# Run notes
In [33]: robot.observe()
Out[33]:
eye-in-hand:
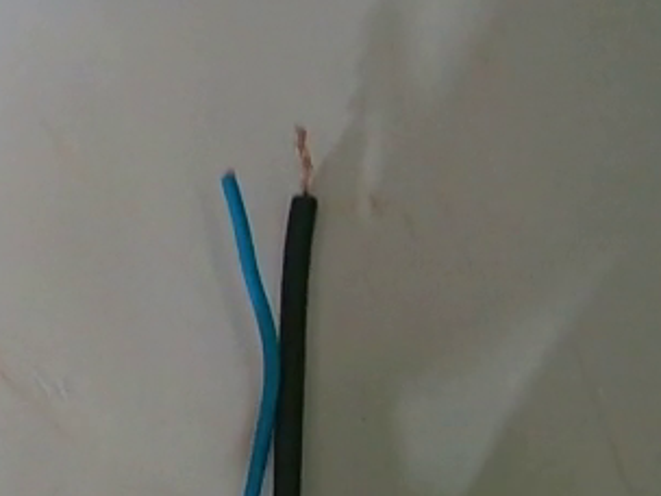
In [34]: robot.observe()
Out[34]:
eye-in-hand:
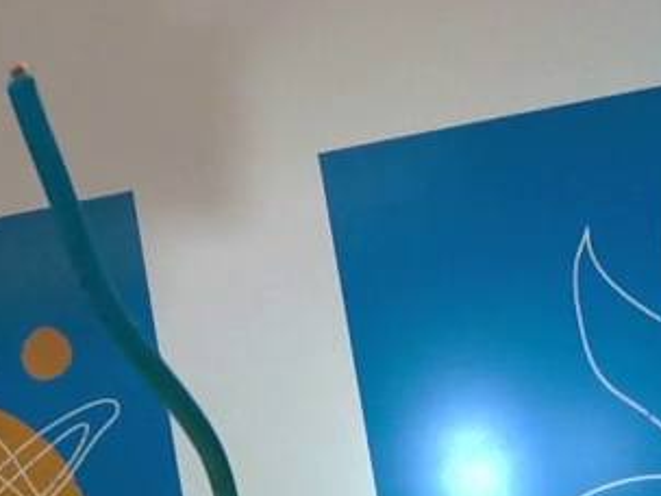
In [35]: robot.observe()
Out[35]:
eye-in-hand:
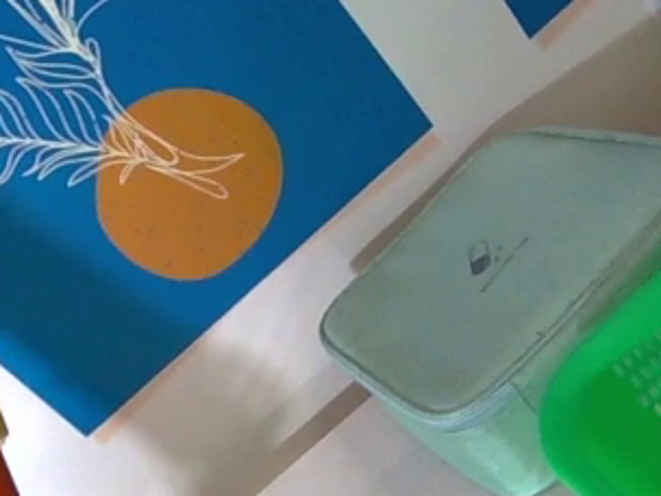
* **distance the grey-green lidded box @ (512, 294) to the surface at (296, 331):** 24.7 cm.
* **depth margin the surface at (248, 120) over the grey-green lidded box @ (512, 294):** 11.6 cm.
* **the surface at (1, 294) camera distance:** 68.5 cm.
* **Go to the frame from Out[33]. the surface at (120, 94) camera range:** 11.2 cm.
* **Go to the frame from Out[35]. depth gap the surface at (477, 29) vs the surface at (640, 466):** 25.4 cm.
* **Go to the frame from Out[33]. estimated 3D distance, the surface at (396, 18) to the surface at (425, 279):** 3.4 cm.
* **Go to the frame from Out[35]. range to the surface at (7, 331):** 69.6 cm.
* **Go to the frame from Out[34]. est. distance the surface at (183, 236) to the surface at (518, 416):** 23.8 cm.
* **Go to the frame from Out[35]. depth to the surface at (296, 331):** 78.3 cm.
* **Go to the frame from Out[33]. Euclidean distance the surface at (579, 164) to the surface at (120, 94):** 5.8 cm.
